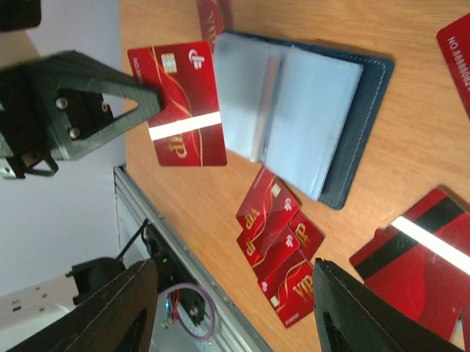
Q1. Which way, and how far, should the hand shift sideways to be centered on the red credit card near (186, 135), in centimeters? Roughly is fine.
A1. 3 centimeters left.

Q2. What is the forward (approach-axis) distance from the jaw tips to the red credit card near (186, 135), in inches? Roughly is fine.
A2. ~5 inches.

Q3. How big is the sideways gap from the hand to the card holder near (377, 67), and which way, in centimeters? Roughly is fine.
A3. 8 centimeters right.

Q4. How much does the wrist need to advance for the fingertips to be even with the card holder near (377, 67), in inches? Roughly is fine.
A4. ~4 inches.

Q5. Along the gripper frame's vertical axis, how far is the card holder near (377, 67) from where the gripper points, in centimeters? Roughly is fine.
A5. 6 centimeters up.

